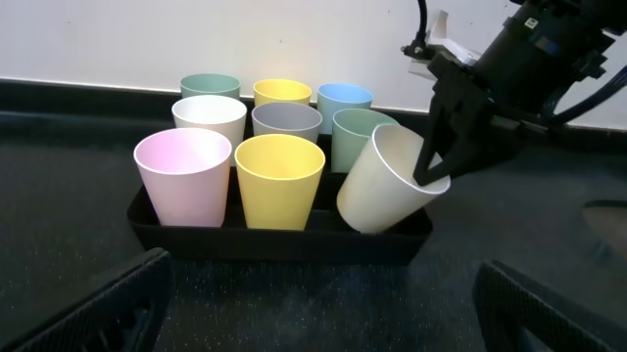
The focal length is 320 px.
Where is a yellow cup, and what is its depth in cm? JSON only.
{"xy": [279, 159], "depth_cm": 29.3}
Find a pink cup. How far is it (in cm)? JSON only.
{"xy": [181, 154], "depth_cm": 28.7}
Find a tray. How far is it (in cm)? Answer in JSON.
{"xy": [329, 243], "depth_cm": 27.2}
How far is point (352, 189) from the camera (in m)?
0.28
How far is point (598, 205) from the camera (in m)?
0.42
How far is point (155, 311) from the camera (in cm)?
9.6
